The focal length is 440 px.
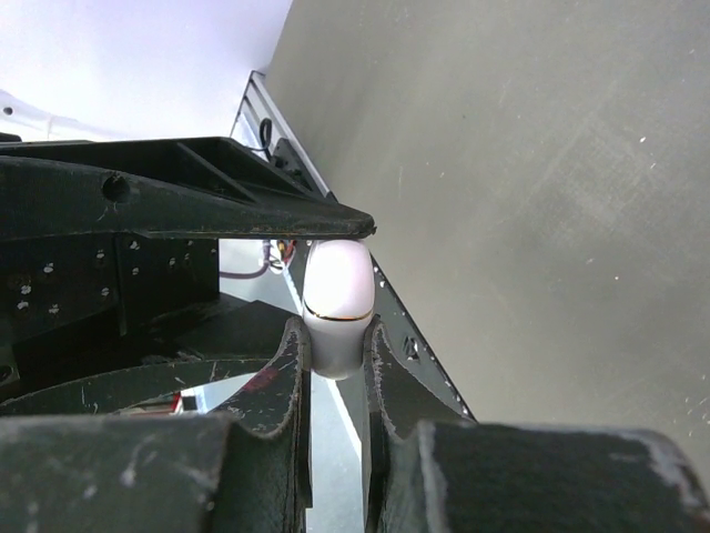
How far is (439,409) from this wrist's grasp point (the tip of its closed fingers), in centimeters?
7.4

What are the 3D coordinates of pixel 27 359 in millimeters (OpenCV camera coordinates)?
(-111, 30, 145)

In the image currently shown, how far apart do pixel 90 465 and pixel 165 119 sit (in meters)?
0.786

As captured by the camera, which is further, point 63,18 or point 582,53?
point 63,18

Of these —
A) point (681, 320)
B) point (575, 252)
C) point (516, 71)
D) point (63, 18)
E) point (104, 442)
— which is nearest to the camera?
point (104, 442)

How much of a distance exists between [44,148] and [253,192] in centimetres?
6.2

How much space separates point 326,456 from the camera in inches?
2.27

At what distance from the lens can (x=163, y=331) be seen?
0.171 meters

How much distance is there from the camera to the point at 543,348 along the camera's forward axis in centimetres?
26.0

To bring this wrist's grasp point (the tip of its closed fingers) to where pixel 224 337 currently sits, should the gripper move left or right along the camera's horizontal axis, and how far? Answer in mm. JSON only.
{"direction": "left", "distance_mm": 47}

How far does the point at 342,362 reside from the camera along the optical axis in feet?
0.345

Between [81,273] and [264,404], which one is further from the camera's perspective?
[81,273]

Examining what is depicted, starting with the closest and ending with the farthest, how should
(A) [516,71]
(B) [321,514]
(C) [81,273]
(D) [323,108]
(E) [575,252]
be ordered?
1. (B) [321,514]
2. (C) [81,273]
3. (E) [575,252]
4. (A) [516,71]
5. (D) [323,108]

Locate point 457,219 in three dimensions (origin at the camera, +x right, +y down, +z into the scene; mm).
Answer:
(77, -38, 324)

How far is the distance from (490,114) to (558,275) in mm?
127

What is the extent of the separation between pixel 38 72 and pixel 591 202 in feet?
2.370

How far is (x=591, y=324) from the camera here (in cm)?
23.7

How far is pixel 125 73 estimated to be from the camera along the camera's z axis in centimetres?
64.5

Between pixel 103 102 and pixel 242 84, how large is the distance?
0.213 m

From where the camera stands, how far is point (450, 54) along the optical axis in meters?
0.344

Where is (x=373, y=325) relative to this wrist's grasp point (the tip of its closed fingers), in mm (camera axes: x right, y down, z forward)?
(9, -3, -16)

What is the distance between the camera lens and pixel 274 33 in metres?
0.678

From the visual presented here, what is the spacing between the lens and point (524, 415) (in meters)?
0.266

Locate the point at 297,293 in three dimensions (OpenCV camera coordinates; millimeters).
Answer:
(-67, 28, 511)

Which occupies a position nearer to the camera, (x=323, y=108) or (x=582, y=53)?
(x=582, y=53)

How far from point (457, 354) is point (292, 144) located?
1.214 feet

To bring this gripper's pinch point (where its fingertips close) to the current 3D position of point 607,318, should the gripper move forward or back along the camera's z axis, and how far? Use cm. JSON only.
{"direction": "forward", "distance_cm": 8.2}
